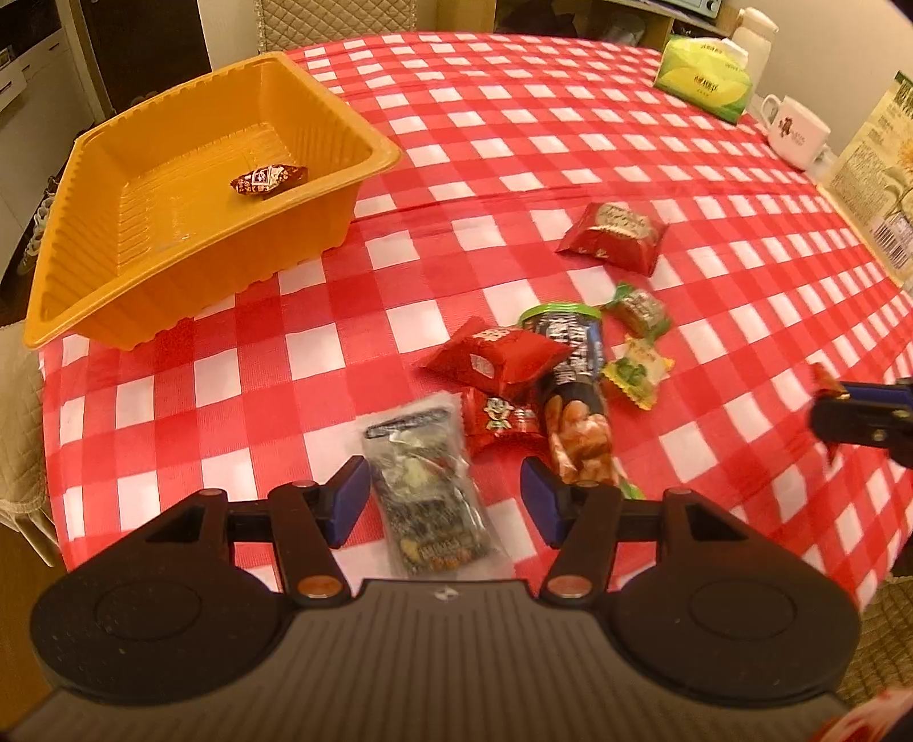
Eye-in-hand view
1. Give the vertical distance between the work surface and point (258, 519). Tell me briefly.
Point (258, 519) is 3.5 inches above the work surface.
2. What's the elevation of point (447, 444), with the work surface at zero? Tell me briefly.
Point (447, 444) is 0.8 inches above the work surface.
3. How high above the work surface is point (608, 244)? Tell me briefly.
Point (608, 244) is 0.6 inches above the work surface.
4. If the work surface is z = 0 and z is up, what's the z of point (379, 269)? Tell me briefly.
Measured up from the work surface, point (379, 269) is at 0.0 inches.
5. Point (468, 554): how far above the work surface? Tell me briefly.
Point (468, 554) is 0.8 inches above the work surface.
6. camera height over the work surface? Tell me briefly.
The camera is 7.3 inches above the work surface.
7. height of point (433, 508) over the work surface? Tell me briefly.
Measured up from the work surface, point (433, 508) is at 0.8 inches.
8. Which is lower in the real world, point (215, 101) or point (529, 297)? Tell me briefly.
Of point (215, 101) and point (529, 297), point (529, 297) is lower.
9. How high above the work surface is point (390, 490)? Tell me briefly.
Relative to the work surface, the height of point (390, 490) is 0.7 inches.
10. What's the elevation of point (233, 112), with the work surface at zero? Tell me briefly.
Point (233, 112) is 0.8 inches above the work surface.
